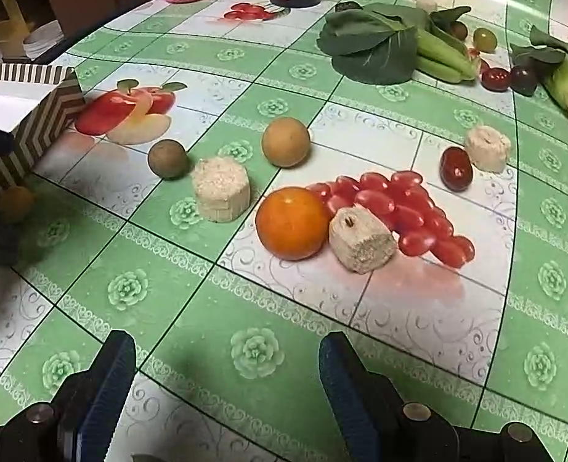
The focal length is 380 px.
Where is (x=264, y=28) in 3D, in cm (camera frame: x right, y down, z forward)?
(-1.3, -19.3, 32.5)

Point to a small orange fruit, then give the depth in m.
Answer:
(16,205), 0.184 m

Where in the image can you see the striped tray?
(12, 161)

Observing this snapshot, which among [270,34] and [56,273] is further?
[270,34]

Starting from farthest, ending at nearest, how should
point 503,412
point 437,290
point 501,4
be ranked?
point 501,4 > point 437,290 > point 503,412

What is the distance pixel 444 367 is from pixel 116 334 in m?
0.127

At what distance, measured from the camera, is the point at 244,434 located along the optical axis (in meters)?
0.128

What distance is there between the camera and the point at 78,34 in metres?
0.347

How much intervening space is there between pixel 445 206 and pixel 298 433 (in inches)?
5.27

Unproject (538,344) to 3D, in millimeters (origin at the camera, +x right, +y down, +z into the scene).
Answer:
(122, 51, 144)

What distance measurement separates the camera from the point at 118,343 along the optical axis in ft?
0.330

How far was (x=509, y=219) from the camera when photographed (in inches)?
7.27

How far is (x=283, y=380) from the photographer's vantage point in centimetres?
14.1

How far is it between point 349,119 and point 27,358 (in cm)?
22.8

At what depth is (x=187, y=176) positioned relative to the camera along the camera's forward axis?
208 mm

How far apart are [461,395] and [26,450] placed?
0.495 ft

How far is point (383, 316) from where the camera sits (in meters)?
0.157

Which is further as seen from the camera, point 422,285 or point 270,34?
point 270,34

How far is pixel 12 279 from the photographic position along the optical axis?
167 mm
